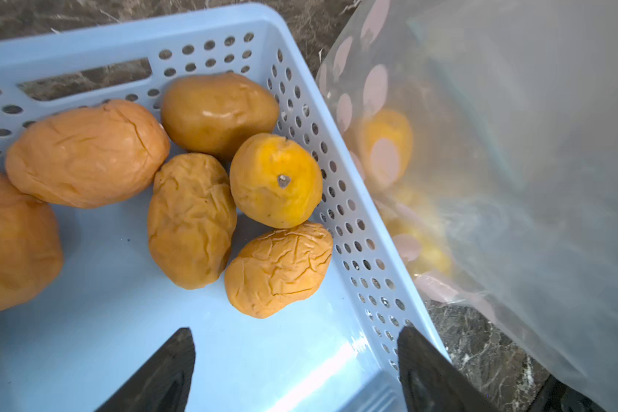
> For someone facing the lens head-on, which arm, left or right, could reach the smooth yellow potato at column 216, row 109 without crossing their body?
right
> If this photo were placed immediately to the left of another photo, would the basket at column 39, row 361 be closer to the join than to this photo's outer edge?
no
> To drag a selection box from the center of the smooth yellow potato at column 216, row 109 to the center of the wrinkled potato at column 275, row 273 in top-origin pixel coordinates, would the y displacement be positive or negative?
positive
